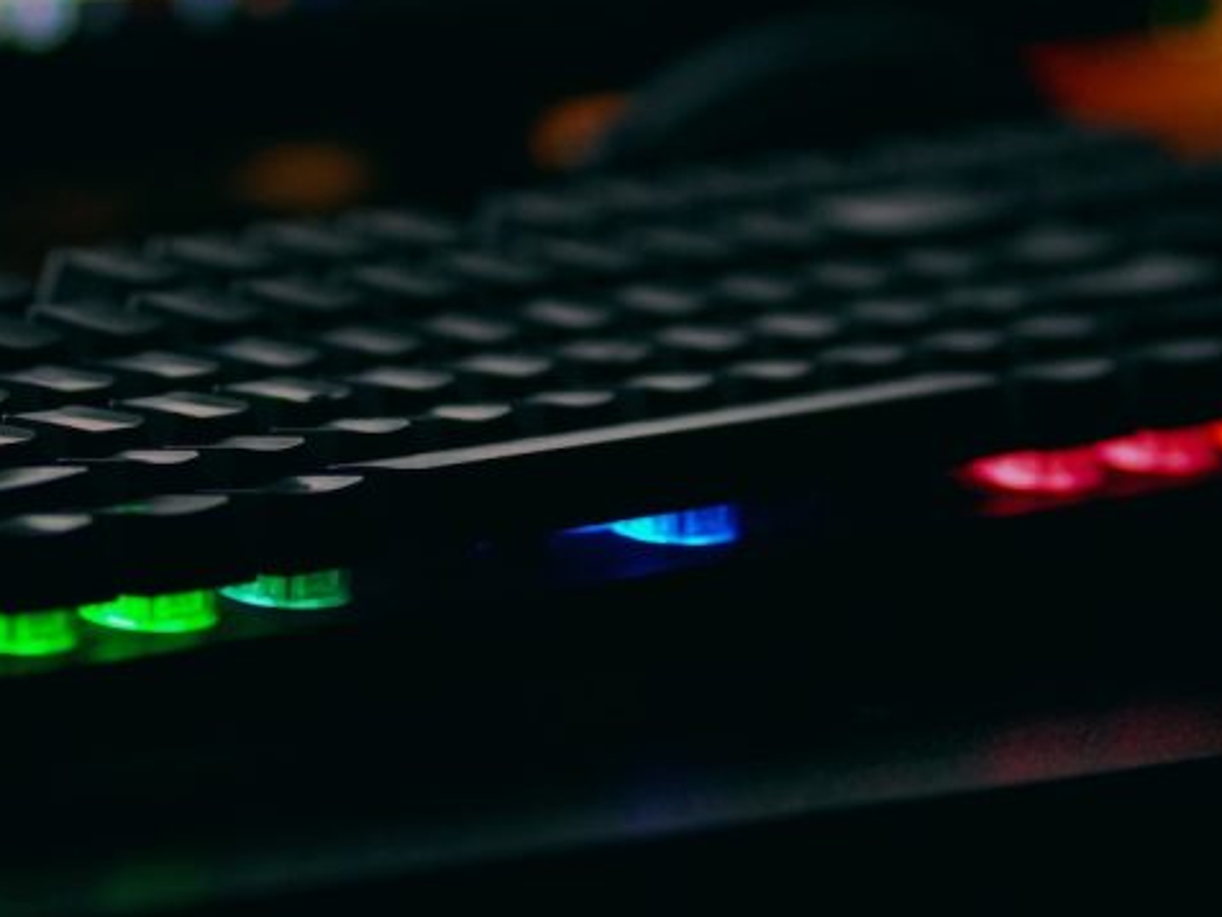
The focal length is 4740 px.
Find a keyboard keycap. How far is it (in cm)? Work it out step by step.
Position in the image: (692, 457)
Endpoints: (342, 467), (1005, 413)
Apparent size = sqrt((1005 - 342)**2 + (467 - 413)**2) = 665 px
Actual size ~ 8.9 cm
Depth = focal length * actual size / apparent size = 4740 * 8.9 / 665 = 63.4 cm
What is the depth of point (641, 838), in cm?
55.6
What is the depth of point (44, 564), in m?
0.571
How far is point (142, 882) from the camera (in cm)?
54.4
